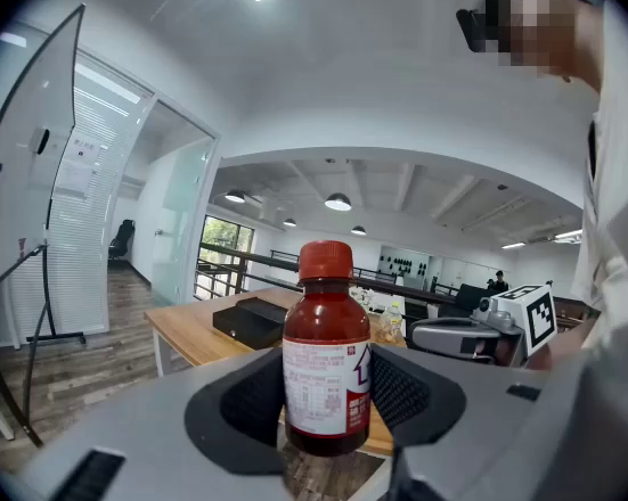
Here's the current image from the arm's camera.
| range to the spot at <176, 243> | 1.9 m |
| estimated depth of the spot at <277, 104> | 1.9 m |
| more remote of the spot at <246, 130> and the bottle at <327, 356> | the spot at <246, 130> |
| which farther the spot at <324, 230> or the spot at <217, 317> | the spot at <324, 230> |
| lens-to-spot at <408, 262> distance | 6.5 m |
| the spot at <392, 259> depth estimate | 6.7 m |
